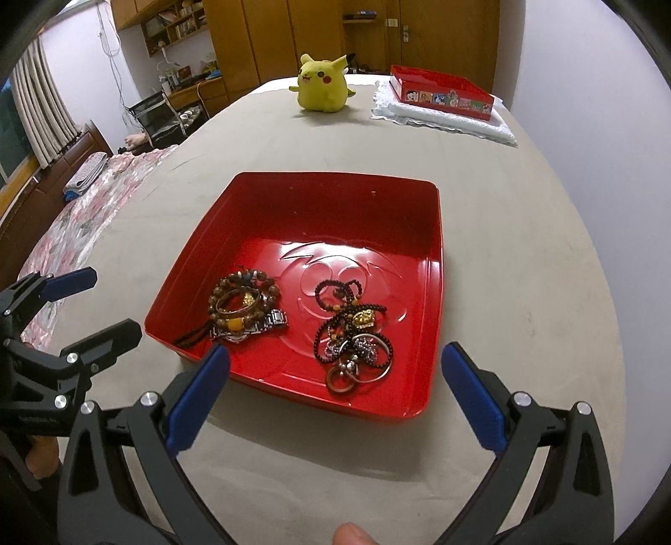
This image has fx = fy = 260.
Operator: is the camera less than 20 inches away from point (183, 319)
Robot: yes
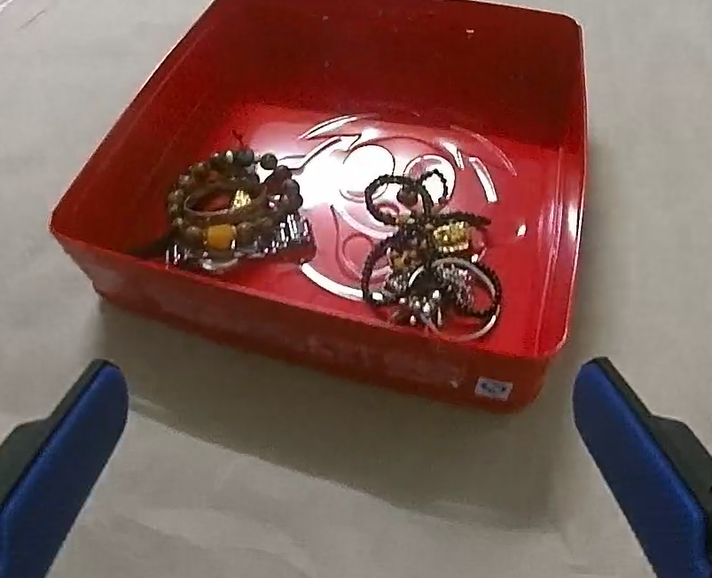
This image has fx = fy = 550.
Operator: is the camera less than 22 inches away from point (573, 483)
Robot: yes
